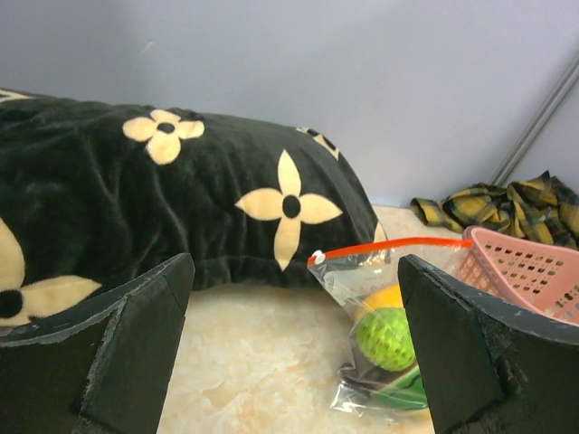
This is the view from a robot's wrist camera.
Does the bumpy green ball @ x=383, y=332 lie closer than 12 centimetres to the tips of the claw?
no

Tell me if the red-orange zipper is further right than the fingers.
yes

Tell me whether the jaws would still fall short of the red-orange zipper once pushed 10 centimetres along their axis.
yes

